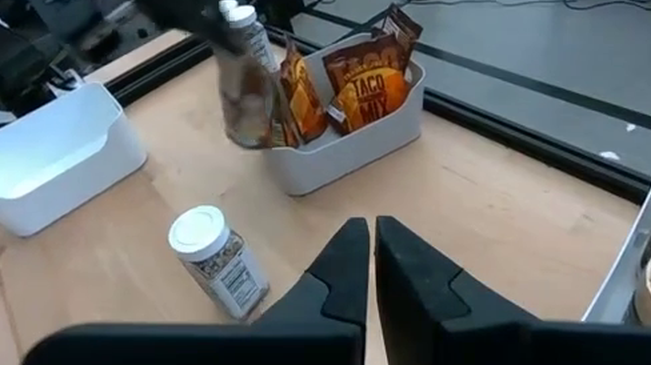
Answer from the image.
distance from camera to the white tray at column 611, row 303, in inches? 10.1 inches
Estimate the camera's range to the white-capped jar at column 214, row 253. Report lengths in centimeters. 32.2 centimeters
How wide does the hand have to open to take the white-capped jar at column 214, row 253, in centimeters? 4.7 centimeters
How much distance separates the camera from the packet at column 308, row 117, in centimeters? 50.4 centimeters
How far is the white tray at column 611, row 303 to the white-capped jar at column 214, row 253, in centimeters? 26.4 centimeters
